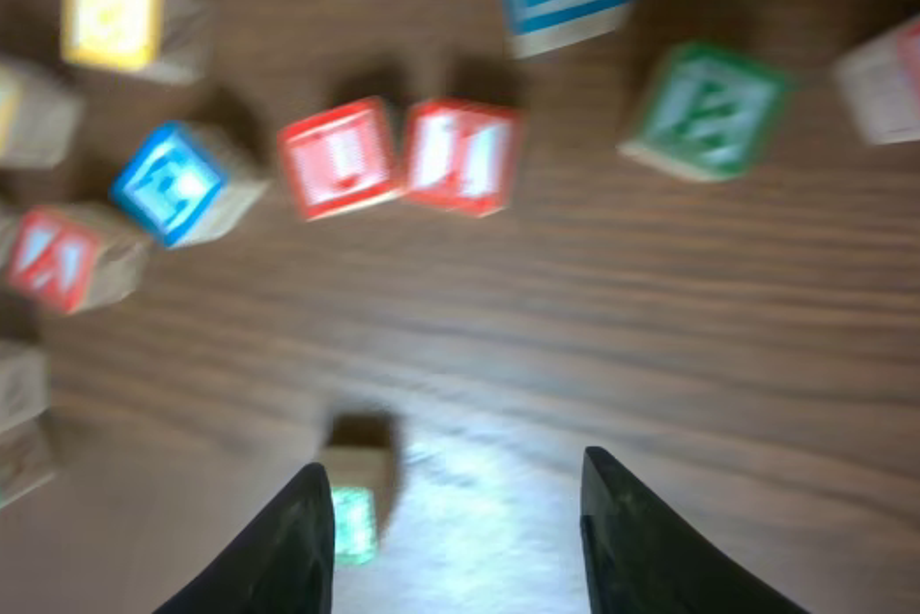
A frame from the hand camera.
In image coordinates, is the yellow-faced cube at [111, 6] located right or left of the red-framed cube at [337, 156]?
Left.

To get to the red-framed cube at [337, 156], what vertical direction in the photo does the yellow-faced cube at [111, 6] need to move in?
Down.

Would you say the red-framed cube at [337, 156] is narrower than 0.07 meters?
Yes.

